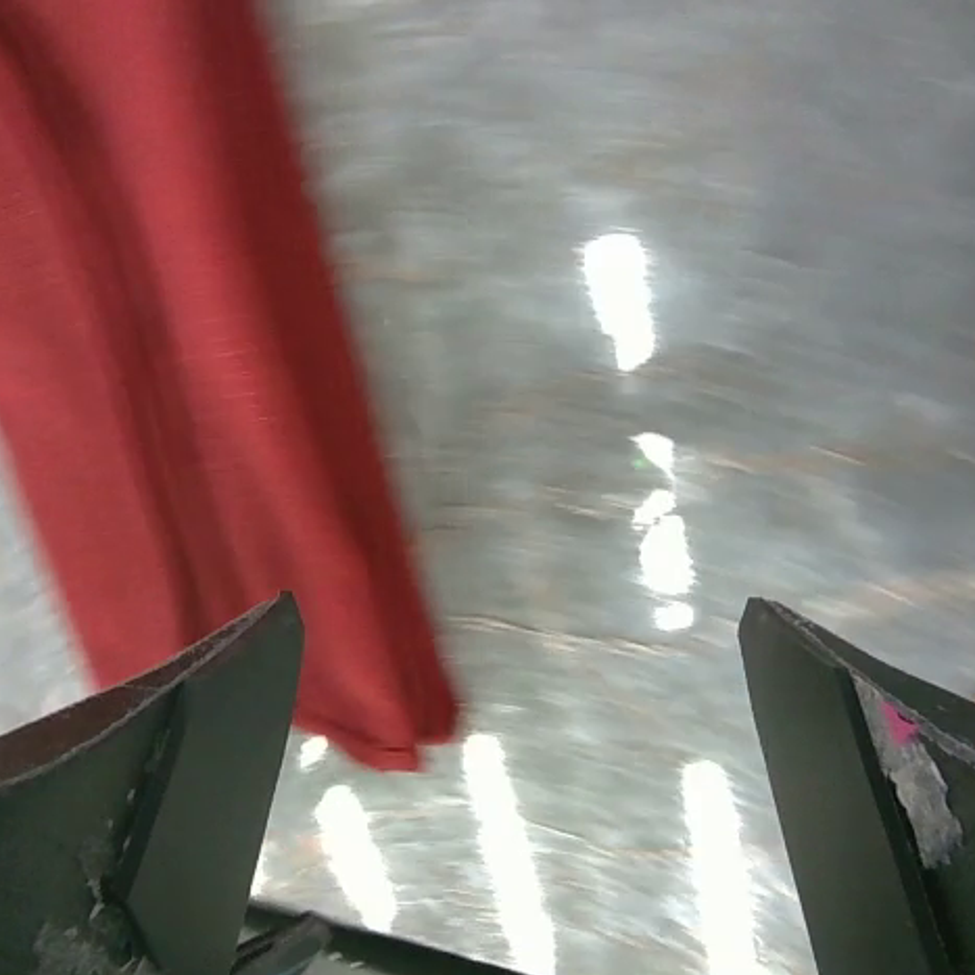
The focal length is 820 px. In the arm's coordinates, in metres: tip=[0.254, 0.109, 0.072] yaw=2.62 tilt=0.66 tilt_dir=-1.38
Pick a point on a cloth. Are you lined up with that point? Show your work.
Cloth: pixel (86, 172)
Going straight down, the gripper lands at: (633, 504)
Offset right in the image ≈ -0.159 m
Offset up in the image ≈ 0.077 m
Image right, in the arm's axes = (cos(yaw), sin(yaw)) = (cos(2.62), sin(2.62)) = (-0.867, 0.498)
Image up, in the arm's axes = (-sin(yaw), cos(yaw)) = (-0.498, -0.867)
Move = offset right * image right + offset up * image up = -0.159 * (-0.867, 0.498) + 0.077 * (-0.498, -0.867) = (0.100, -0.146) m
Goal = tip + move = (0.254, 0.109) + (0.100, -0.146) = (0.354, -0.037) m
Length of the move = sqrt(0.100^2 + (-0.146)^2) = 0.177 m
Lined up (within 0.02 m)? 0.177 >= 0.02, so no
